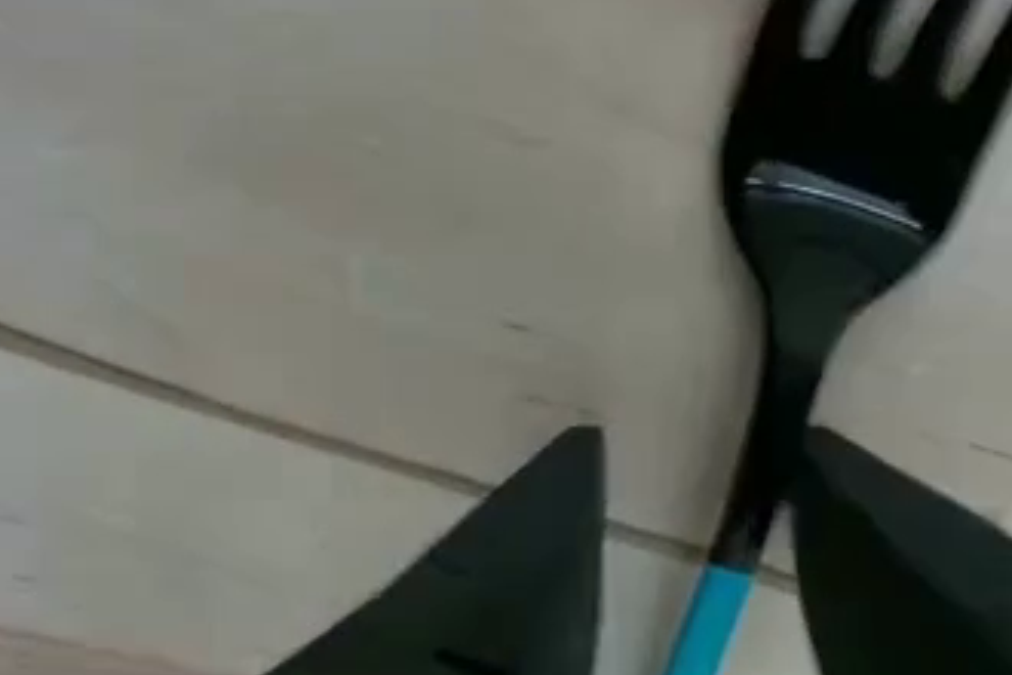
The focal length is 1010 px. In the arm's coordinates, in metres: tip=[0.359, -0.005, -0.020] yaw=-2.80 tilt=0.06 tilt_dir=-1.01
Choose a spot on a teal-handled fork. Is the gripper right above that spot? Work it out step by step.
Teal-handled fork: at (869, 164)
Going straight down, the gripper lands at: (718, 482)
Error right in the image ≈ 0.011 m
Error up in the image ≈ 0.036 m
Image right, in the arm's axes = (cos(yaw), sin(yaw)) = (cos(-2.80), sin(-2.80)) = (-0.942, -0.335)
Image up, in the arm's axes = (-sin(yaw), cos(yaw)) = (0.335, -0.942)
Move = error right · image right + error up · image up = 0.011 · (-0.942, -0.335) + 0.036 · (0.335, -0.942) = (0.002, -0.038) m
Target = tip + move = (0.359, -0.005) + (0.002, -0.038) = (0.361, -0.043) m
Length of the move = √(0.002² + (-0.038)²) = 0.038 m
Lined up (within 0.02 m)? 0.038 ≥ 0.02, so no
